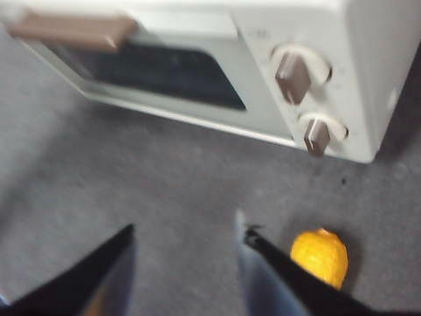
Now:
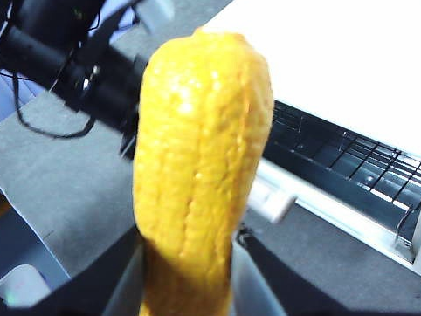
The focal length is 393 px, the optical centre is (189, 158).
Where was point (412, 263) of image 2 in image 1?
[292, 139]
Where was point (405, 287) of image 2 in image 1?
[301, 168]
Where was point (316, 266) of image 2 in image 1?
[210, 178]
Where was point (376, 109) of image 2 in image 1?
out of view
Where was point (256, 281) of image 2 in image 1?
on the gripper
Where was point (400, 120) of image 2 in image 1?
out of view
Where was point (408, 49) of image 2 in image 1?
out of view
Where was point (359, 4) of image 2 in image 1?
out of view
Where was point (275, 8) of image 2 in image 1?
out of view
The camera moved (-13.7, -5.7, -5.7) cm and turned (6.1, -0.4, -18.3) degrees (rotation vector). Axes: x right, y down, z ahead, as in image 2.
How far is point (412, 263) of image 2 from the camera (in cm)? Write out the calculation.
Match in image 1: (292, 139)
Lens distortion: small
Corrected for the turn = (292, 139) rotated by (-6.1, 0.4, 18.3) degrees = (290, 214)
Disparity in x = 290 - 412 = -122 px
Pixels from centre = 290 - 189 = 101 px
Depth = (focal length * move right - pixels from centre * move ahead) / disparity = (393 * (-13.7) - 101 * (-5.7)) / (-122) = (-5384.1 - (-575.7)) / (-122) = -4808.4 / (-122) = 39.4 cm
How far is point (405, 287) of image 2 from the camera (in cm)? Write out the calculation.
Match in image 1: (301, 168)
Lens distortion: small
Corrected for the turn = (301, 168) rotated by (-6.1, 0.4, 18.3) degrees = (290, 245)
Disparity in x = 290 - 405 = -115 px
Pixels from centre = 290 - 189 = 101 px
Depth = (focal length * move right - pixels from centre * move ahead) / disparity = (393 * (-13.7) - 101 * (-5.7)) / (-115) = (-5384.1 - (-575.7)) / (-115) = -4808.4 / (-115) = 41.8 cm
